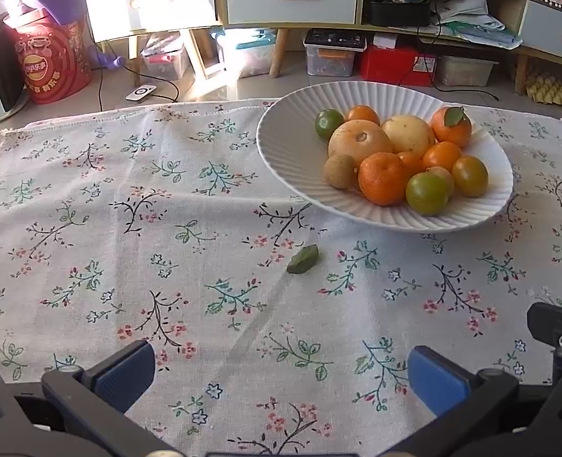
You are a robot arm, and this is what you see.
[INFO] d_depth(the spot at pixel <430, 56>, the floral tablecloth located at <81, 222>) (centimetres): 78.7
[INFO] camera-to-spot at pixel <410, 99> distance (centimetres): 36.5
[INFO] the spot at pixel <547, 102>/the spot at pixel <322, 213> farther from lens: spot at pixel <547, 102>
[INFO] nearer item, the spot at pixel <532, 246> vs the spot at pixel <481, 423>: spot at pixel <481, 423>
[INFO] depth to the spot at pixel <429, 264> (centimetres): 26.7
